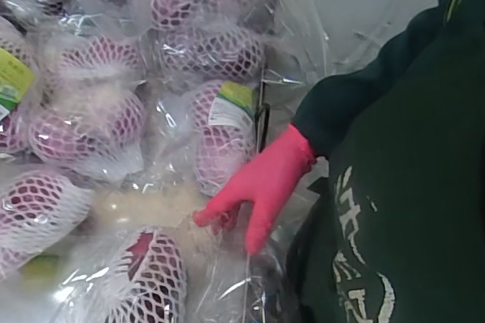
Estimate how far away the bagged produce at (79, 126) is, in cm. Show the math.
Edge pixels: (28, 131), (144, 131)
Physical span ~ 15.8 cm
Span in pixels = 144 - 28 = 116 px
Focal length ~ 430 px
Distance from the camera = focal length * physical span / span in pixels = 430 * 15.8 / 116 = 58.6 cm
